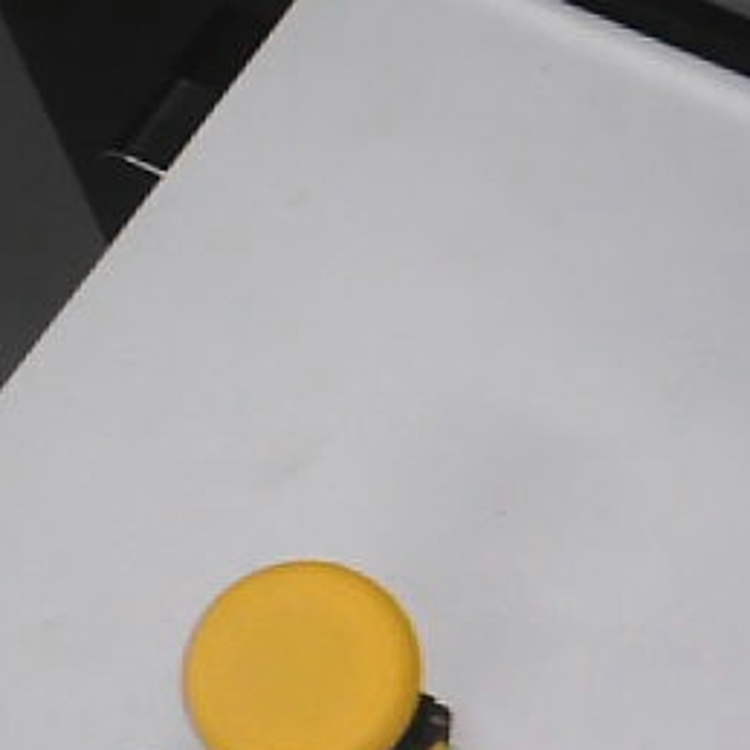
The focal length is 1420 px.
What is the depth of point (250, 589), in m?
0.233
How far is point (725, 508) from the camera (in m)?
0.326
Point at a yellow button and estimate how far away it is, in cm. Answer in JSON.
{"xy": [302, 658], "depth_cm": 22.8}
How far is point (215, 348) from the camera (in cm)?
33.7
